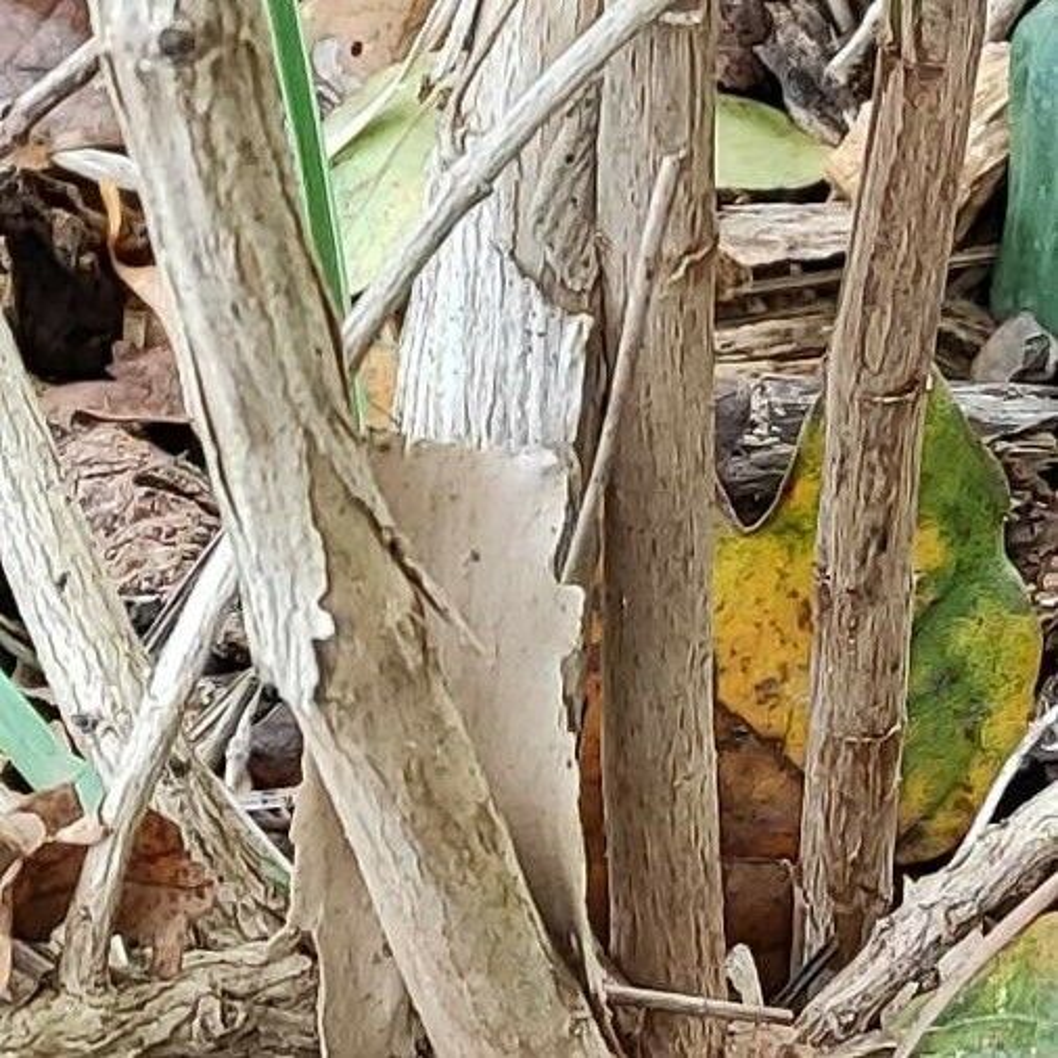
open gripper how much for the fallen leaf at (941, 674) (metres)? Answer in JSON. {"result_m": 0.049}
